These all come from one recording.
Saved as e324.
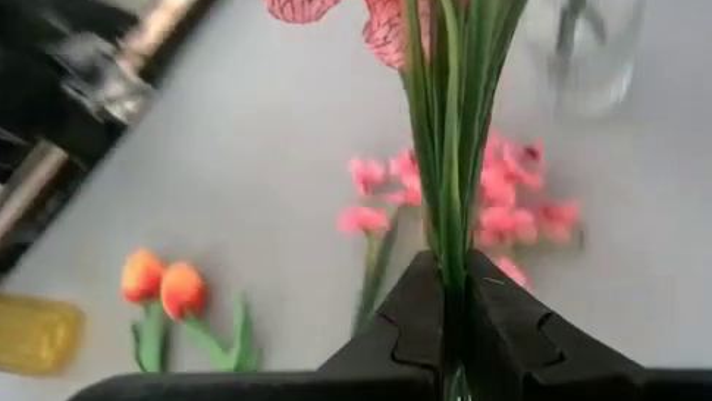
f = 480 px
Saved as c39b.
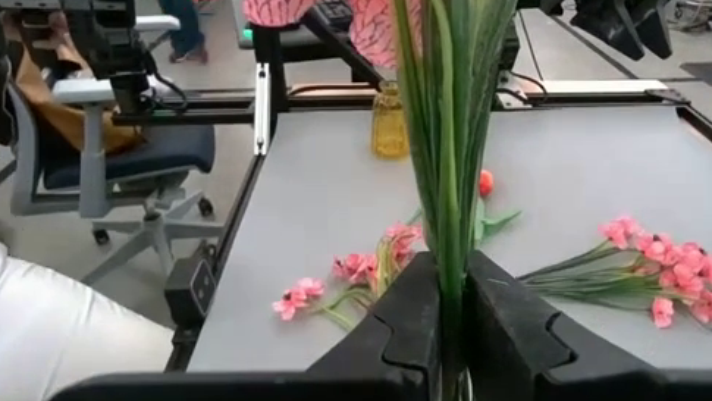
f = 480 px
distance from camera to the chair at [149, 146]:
148.4 centimeters
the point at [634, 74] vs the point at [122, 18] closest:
the point at [122, 18]
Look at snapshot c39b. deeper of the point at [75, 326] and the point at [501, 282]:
the point at [75, 326]
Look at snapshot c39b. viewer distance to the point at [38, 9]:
54.8 centimeters
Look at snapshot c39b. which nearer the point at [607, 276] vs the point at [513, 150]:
the point at [607, 276]
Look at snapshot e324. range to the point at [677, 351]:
23.3 centimeters
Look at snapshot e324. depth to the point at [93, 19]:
25.0 centimeters
